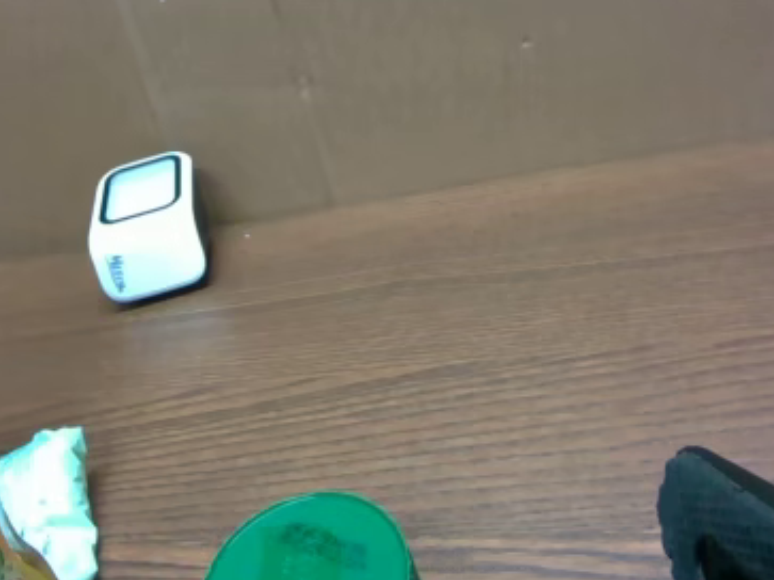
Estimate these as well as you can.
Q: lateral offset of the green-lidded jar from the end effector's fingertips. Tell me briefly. About 0.5 cm to the left, I think.
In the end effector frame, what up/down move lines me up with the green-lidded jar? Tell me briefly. Target offset 10.8 cm down.
